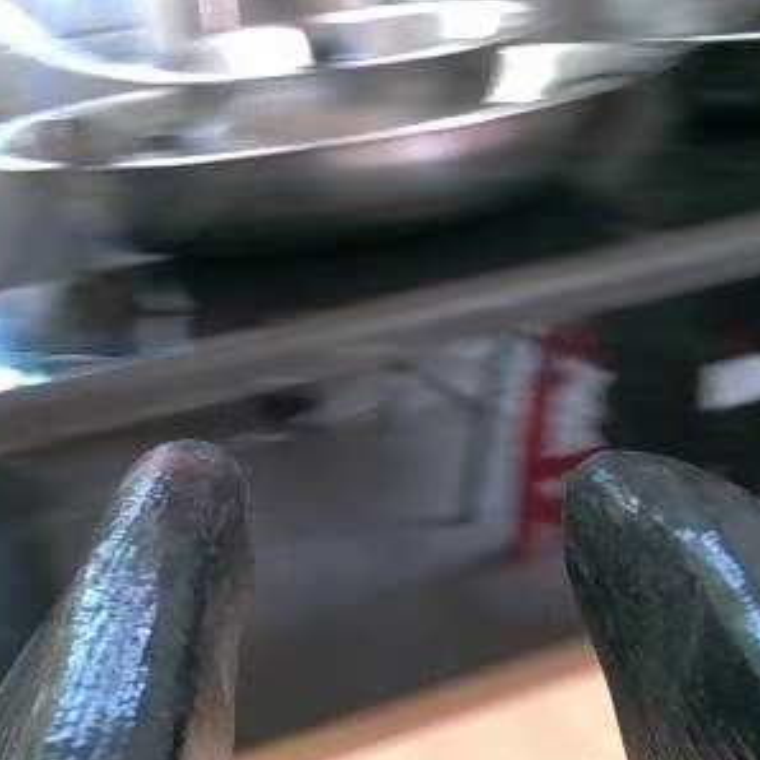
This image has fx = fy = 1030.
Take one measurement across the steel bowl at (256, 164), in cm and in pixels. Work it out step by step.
True span ≈ 14.6 cm
Opposite edges: (51, 189), (618, 121)
Span in pixels = sqrt((618 - 51)^2 + (189 - 121)^2) = 571 px
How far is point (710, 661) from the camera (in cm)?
6.9
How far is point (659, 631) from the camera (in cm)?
7.8
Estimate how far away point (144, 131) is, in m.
0.34
